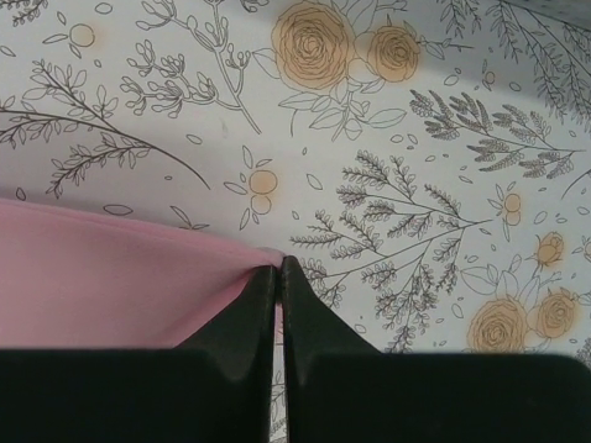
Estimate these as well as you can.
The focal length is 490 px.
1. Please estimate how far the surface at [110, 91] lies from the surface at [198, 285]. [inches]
3.4 in
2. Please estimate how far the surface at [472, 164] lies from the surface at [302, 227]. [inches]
3.8 in
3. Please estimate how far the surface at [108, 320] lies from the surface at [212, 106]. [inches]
3.9 in
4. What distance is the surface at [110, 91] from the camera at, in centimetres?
19.1 cm
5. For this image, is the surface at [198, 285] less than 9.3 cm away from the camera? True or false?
false
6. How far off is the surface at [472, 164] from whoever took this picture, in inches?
9.9 in
